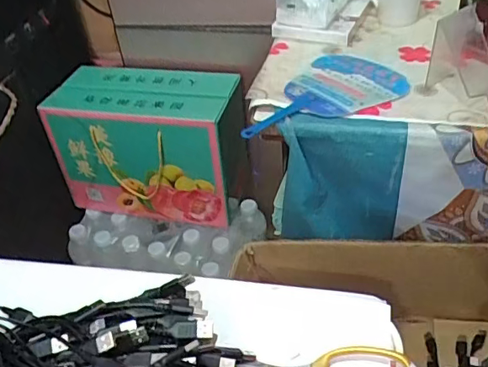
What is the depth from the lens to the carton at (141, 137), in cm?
95.3
